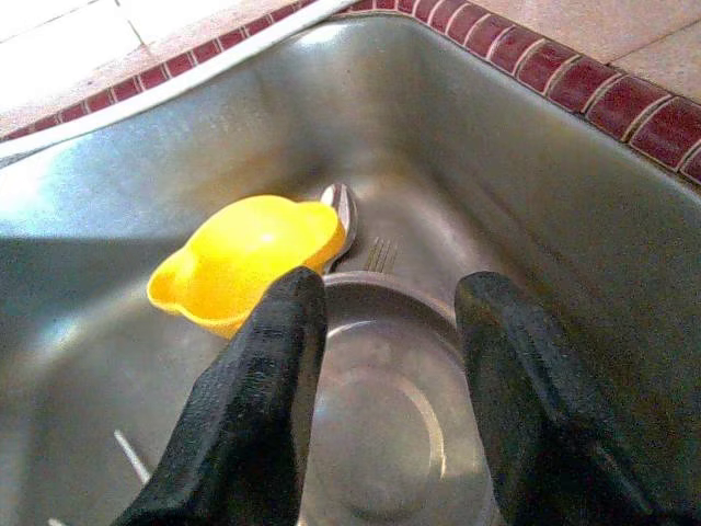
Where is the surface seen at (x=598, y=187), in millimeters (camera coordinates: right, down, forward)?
(89, -25, 156)

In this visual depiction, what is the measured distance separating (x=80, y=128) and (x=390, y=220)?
0.213 m

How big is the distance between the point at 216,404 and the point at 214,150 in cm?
27.5

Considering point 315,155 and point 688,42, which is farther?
point 315,155

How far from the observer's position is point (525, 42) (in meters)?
0.189

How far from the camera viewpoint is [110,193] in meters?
0.298

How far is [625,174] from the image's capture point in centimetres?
14.3

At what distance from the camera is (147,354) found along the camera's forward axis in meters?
0.325

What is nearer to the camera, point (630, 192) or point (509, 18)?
point (630, 192)

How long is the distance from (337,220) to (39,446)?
25.7cm

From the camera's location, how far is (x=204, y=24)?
12.50 inches

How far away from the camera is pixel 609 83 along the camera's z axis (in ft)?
0.506

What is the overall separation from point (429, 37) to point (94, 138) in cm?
21.2

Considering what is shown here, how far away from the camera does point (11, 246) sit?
29.7 centimetres

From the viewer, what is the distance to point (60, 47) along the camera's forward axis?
1.030 feet

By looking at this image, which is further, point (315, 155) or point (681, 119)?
point (315, 155)

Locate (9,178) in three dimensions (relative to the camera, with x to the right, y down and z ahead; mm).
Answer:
(-214, -50, 273)
